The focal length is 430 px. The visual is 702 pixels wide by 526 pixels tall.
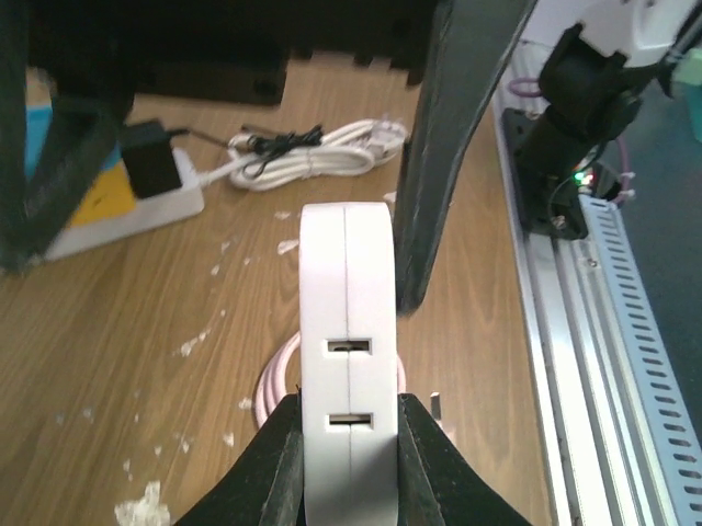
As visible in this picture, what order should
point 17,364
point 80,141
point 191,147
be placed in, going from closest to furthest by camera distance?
1. point 80,141
2. point 17,364
3. point 191,147

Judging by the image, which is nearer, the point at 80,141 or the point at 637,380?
the point at 80,141

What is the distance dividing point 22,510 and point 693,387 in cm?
48.4

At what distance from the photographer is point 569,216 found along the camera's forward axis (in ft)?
1.419

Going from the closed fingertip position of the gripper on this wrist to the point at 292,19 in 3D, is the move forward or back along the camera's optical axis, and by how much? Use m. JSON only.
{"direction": "forward", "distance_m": 0.025}

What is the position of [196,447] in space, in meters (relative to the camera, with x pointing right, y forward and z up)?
(-0.094, 0.265, -0.112)

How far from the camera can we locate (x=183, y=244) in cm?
34.7

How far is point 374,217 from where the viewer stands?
0.255 feet

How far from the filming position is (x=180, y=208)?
0.351 meters

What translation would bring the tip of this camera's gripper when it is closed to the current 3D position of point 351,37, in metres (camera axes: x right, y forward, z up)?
(0.000, 0.031, 0.102)

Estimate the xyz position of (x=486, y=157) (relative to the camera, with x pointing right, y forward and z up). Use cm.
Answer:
(15.6, 48.7, 12.5)

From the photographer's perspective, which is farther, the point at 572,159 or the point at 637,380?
the point at 572,159

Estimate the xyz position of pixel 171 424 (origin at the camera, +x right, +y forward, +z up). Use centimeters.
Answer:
(-11.2, 27.0, -9.9)

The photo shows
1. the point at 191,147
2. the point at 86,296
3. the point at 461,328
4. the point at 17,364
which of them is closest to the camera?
the point at 17,364

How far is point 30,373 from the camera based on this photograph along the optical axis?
27.2 cm

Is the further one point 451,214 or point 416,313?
point 451,214

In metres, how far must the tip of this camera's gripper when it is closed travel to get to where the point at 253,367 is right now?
0.219

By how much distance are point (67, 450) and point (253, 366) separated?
0.118 m

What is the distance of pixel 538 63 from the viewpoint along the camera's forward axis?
639mm

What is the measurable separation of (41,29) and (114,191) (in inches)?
8.32

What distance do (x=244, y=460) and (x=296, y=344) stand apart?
0.773 feet

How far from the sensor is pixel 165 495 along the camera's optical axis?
0.812 ft

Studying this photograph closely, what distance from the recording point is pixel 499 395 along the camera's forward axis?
0.322 m

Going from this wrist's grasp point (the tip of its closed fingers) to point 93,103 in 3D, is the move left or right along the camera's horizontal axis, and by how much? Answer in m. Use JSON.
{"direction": "left", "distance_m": 0.076}

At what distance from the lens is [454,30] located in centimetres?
8.3

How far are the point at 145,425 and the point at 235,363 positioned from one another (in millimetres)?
66

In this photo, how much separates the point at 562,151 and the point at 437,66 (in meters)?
0.408
